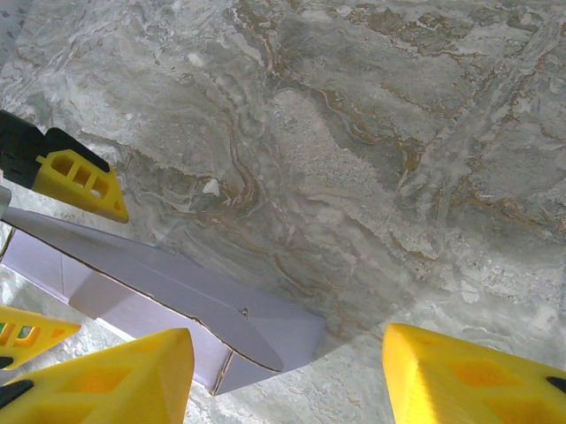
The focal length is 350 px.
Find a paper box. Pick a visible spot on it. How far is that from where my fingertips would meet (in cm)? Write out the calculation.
Where the fingertips would meet: at (288, 343), depth: about 9.3 cm
Paper box: at (140, 289), depth: about 17.2 cm
Forward = object depth - fingertip depth = 17.2 - 9.3 = 7.9 cm
Right of the fingertips: about -7.3 cm
Down from the fingertips: about 0.3 cm
Distance = sqrt(forward^2 + right^2 + down^2) = sqrt(7.9^2 + (-7.3)^2 + 0.3^2) = 10.8 cm
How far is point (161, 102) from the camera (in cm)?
43.2
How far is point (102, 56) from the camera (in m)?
0.508
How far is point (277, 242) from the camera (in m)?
0.322
